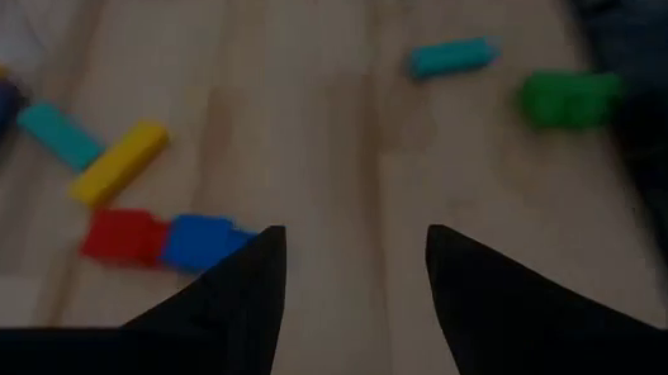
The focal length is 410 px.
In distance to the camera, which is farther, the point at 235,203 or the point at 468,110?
the point at 468,110

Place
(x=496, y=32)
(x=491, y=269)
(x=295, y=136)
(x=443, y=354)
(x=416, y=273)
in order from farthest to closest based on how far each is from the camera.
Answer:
(x=496, y=32) > (x=295, y=136) > (x=416, y=273) > (x=443, y=354) > (x=491, y=269)

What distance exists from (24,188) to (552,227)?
391 millimetres

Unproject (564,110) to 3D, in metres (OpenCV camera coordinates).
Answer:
(0.183, -0.061, 0.328)

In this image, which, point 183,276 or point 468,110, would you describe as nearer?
point 183,276

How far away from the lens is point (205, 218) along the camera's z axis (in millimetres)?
260

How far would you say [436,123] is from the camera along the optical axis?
0.34 metres

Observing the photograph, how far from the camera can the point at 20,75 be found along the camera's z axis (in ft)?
1.10

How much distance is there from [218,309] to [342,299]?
0.728ft

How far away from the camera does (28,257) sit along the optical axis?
27.2cm

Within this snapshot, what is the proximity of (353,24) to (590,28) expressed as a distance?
23.5 cm

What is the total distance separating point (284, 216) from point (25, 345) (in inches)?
10.38

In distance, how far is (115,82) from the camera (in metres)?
0.34

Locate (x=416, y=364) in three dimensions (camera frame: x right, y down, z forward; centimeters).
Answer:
(5.2, 11.2, 26.3)

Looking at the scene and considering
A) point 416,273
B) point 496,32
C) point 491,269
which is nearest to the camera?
point 491,269

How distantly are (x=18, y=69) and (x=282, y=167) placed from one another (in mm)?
246

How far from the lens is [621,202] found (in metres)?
0.32

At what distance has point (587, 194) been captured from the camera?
12.72 inches

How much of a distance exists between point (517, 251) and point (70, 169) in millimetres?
336

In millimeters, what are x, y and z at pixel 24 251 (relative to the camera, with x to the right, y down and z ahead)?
(-212, 44, 274)

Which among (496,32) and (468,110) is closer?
(468,110)

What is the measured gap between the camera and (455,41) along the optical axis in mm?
363

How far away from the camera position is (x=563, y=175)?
0.33 metres
